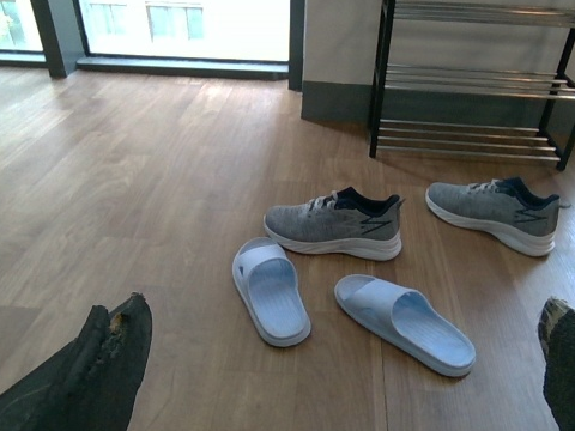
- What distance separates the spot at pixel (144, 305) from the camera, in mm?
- About 102mm.
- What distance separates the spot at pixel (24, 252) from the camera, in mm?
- About 883mm.
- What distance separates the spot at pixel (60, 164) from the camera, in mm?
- About 1200mm.
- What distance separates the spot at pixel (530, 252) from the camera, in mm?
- About 891mm.
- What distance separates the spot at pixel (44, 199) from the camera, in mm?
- About 1045mm.
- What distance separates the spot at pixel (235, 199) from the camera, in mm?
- About 1044mm.
